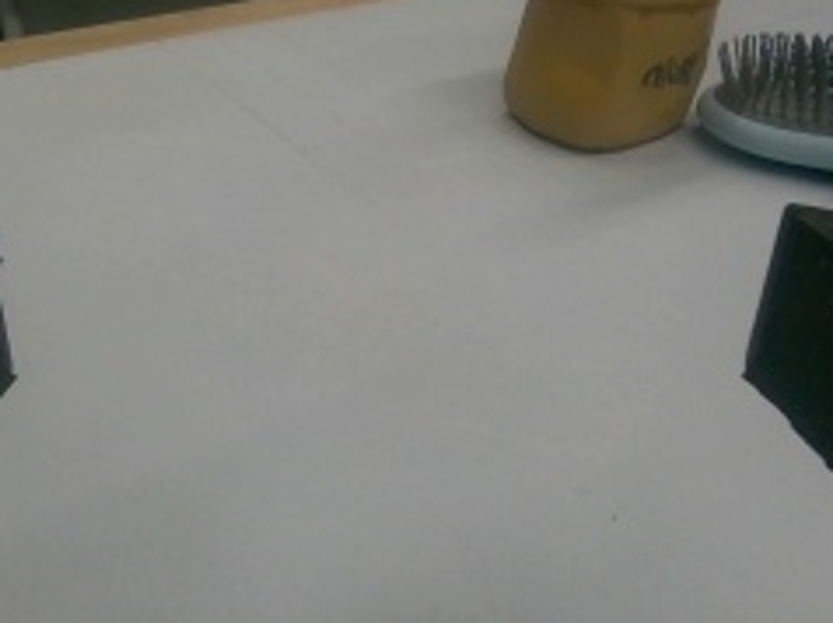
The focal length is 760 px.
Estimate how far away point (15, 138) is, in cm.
31.4
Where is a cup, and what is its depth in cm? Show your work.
Position in the image: (621, 29)
Edges: (528, 7), (706, 57)
Size in pixels = √((706 − 528)² + (57 − 7)²) = 185 px
Physical size ≈ 7.5 cm
Distance = focal length × physical size ÷ size in pixels = 760 × 7.5 ÷ 185 = 30.8 cm
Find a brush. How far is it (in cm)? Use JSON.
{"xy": [824, 103], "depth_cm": 30.1}
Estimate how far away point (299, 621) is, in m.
0.149
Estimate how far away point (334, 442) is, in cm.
18.7
